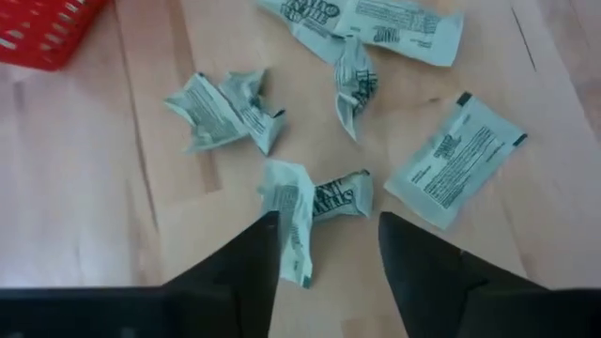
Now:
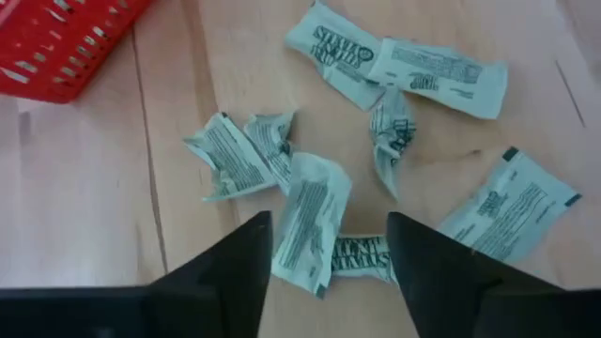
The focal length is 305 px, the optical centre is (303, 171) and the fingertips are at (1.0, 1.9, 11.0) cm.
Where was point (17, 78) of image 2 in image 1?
[4, 44]
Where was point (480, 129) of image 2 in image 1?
[438, 77]
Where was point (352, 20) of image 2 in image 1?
out of view
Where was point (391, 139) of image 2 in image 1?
[353, 89]
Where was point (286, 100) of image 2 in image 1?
[258, 57]
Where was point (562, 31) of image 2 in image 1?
out of view
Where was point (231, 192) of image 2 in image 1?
[209, 144]
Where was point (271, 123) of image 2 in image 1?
[244, 80]
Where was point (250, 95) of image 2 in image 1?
[225, 54]
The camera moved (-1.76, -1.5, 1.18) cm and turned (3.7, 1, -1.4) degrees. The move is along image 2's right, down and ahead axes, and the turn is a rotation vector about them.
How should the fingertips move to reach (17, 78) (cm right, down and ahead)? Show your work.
Match in image 1: (4, 44)
Lens distortion: small
Corrected for the turn = (4, 44) rotated by (-3.7, -1, 1.4) degrees = (4, 57)
Parallax in y = 57 - 78 = -21 px
Pixels from centre = 57 - 171 = -114 px
Depth = (focal length × move down - pixels from centre × move ahead) / parallax = (305 × (-1.5) - (-114) × 1.18) / (-21) = (-457.5 - (-134.52)) / (-21) = -322.98 / (-21) = 15.4 cm
Right of the camera ≈ -14.6 cm
Down from the camera ≈ -4.8 cm
From the fingertips = (right, down, depth) - fingertips = (-14.6, -4.8, 15.4) - (1.0, 1.9, 11.0) = (-15.6, -6.7, 4.4) cm
Between the fingers? no
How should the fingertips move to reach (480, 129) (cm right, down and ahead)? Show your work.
Match in image 1: (438, 77)
Lens distortion: small
Corrected for the turn = (438, 77) rotated by (-3.7, -1, 1.4) degrees = (431, 102)
Parallax in x = 431 - 480 = -49 px
Pixels from centre = 431 - 303 = 128 px
Depth = (focal length × move right - pixels from centre × move ahead) / parallax = (305 × (-1.76) - 128 × 1.18) / (-49) = (-536.8 - 151.04) / (-49) = -687.84 / (-49) = 14.0 cm
Right of the camera = (x - centre x) × depth / focal length = (480 - 303) × 14.0 / 305 = 8.1 cm
Down from the camera = (y - centre y) × depth / focal length = (129 - 171) × 14.0 / 305 = -1.9 cm
From the fingertips = (right, down, depth) - fingertips = (8.1, -1.9, 14.0) - (1.0, 1.9, 11.0) = (7.1, -3.8, 3.0) cm
Between the fingers? no
